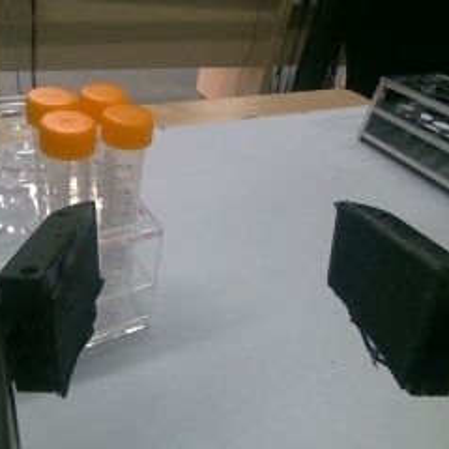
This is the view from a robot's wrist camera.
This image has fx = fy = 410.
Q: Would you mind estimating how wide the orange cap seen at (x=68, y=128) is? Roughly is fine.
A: 20 mm
